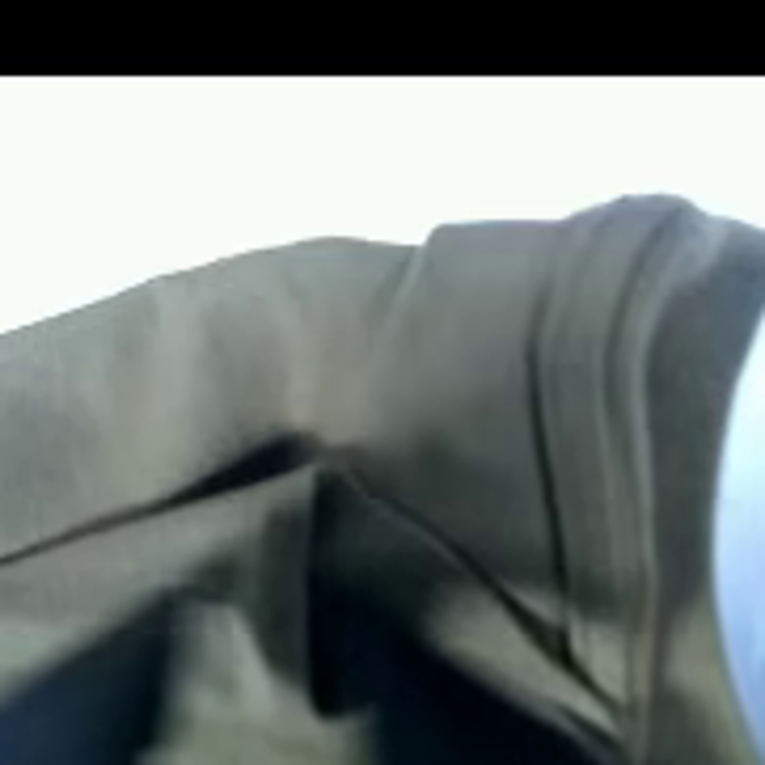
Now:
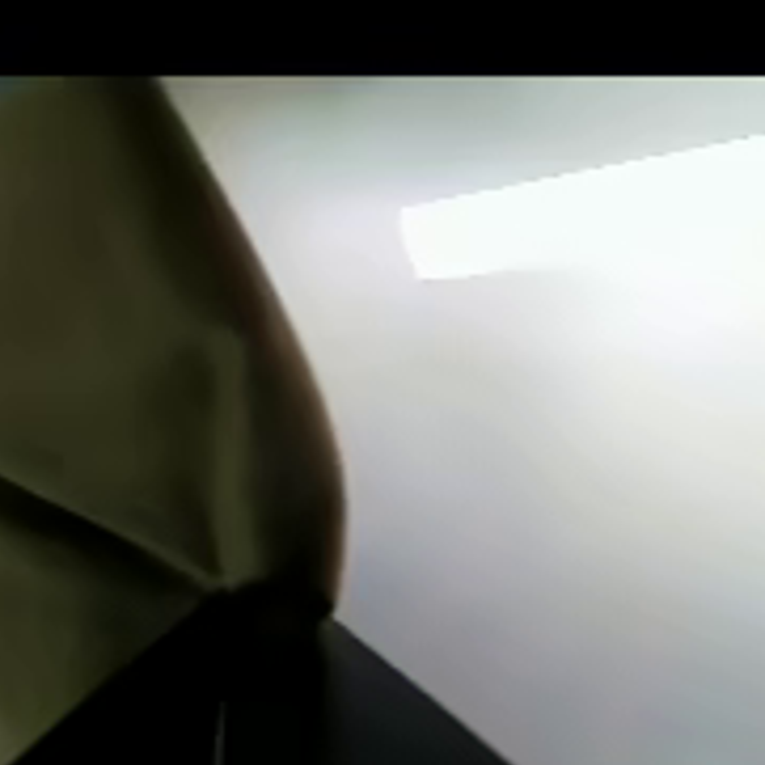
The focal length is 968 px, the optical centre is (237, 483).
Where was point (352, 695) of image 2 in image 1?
on the gripper
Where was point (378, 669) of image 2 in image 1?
on the gripper
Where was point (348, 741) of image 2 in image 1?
on the gripper
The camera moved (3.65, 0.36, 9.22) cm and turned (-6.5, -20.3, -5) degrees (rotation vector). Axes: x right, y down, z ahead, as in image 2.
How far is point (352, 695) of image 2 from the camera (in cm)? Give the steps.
In image 1: it moves with the camera, so can't triangulate
Depth ≈ 12.0 cm
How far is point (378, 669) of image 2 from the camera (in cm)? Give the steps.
In image 1: it moves with the camera, so can't triangulate
Depth ≈ 13.0 cm
